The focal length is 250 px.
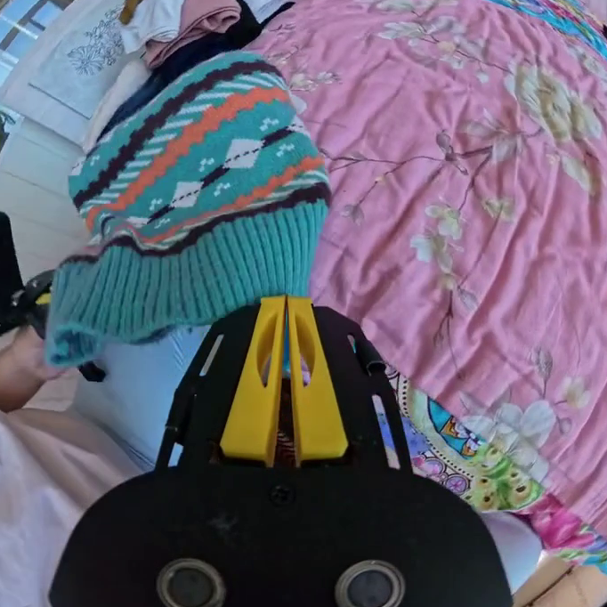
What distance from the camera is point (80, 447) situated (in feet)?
0.64

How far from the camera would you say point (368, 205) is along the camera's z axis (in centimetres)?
23.3

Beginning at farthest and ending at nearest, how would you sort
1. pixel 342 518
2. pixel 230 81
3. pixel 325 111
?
pixel 325 111 → pixel 230 81 → pixel 342 518

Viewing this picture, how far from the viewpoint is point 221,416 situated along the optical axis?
6.5cm

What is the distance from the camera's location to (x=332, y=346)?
0.09 metres

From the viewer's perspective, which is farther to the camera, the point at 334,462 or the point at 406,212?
the point at 406,212

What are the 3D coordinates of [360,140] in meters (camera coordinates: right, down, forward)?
(0.067, -0.184, 0.246)

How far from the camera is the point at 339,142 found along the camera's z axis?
0.25m

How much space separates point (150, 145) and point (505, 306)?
1.237ft

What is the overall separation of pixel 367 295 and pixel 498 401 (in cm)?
15.5

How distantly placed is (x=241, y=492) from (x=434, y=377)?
0.20 meters

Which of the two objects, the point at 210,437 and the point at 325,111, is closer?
the point at 210,437

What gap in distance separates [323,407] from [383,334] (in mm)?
160

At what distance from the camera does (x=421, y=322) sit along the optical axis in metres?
0.20

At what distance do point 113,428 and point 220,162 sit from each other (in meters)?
0.34

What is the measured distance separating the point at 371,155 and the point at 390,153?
2.1cm

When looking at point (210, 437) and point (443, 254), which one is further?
point (443, 254)

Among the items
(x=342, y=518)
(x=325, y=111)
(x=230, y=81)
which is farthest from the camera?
(x=325, y=111)

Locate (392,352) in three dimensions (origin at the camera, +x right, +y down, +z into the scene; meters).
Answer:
(0.079, 0.044, 0.214)

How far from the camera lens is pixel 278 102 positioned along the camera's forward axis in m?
0.21

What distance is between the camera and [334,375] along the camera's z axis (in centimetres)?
7.9

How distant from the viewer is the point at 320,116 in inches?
10.41

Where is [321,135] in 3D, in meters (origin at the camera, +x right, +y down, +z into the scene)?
(0.025, -0.199, 0.260)
